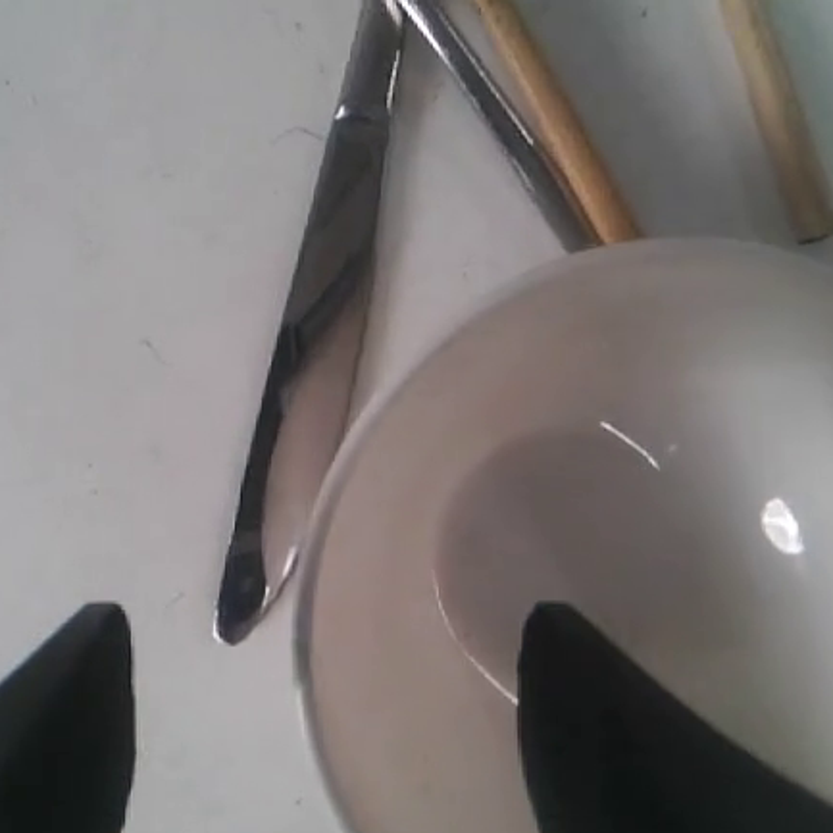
[INFO] fingertip approach distance the knife at pixel column 310, row 347 (cm): 7.8
[INFO] offset from gripper axis to the knife at pixel column 310, row 347 (cm): 0.3 to the left; 2.0 up
[INFO] gripper tip distance to the white bowl at pixel column 647, row 501 (cm): 9.1
